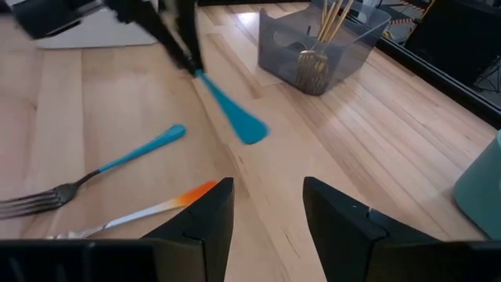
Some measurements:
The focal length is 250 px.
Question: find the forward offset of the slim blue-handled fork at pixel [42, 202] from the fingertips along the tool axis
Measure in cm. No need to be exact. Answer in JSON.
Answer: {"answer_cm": 8}

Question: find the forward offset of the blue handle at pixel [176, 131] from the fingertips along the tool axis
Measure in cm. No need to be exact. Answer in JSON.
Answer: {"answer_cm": 17}

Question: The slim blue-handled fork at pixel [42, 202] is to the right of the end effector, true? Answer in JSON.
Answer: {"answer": false}

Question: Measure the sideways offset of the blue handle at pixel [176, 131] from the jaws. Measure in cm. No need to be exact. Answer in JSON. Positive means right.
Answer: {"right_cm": -9}

